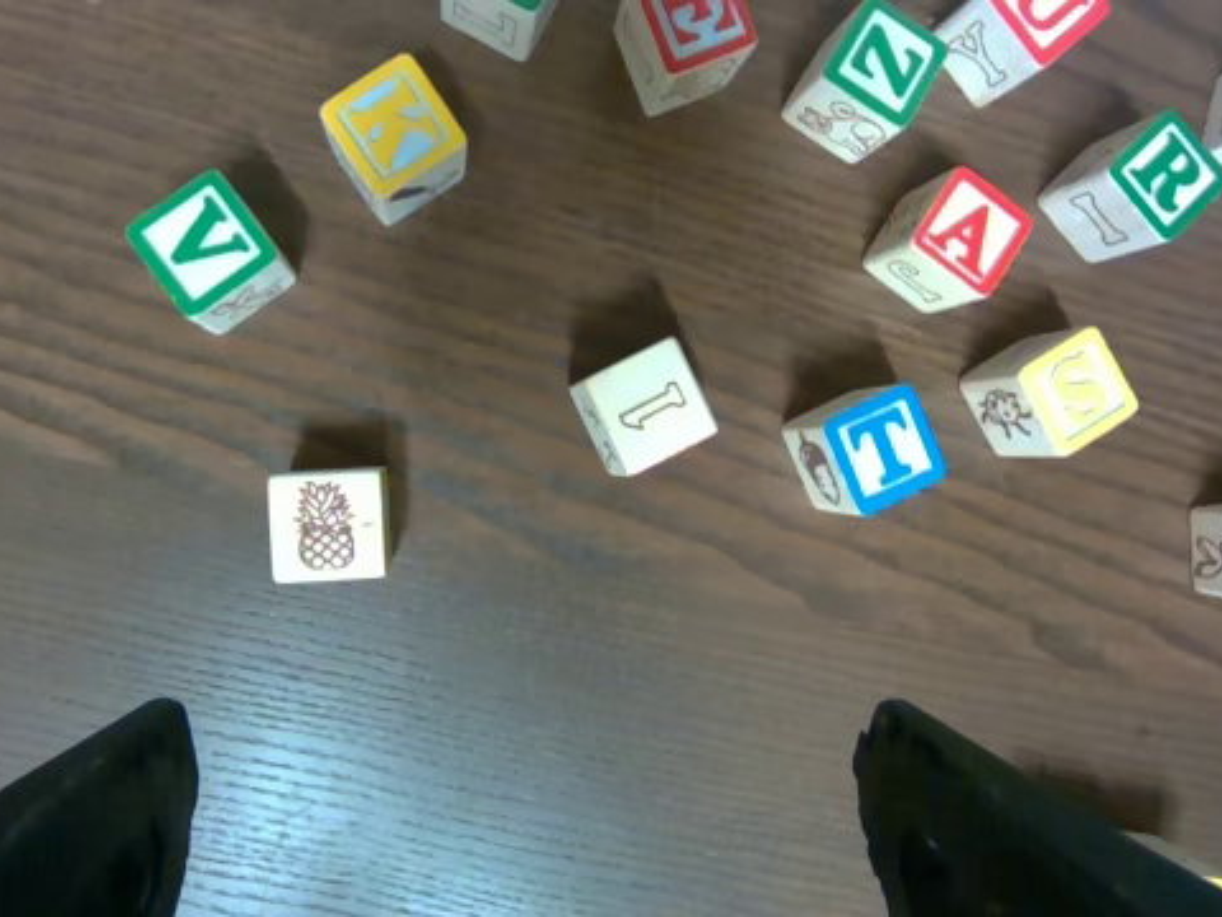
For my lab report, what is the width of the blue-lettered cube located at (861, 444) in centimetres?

3.8 centimetres.

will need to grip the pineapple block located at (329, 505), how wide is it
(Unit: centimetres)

3.1 centimetres.

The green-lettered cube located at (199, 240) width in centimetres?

3.0 centimetres.

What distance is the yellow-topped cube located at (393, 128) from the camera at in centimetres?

22.4 centimetres.

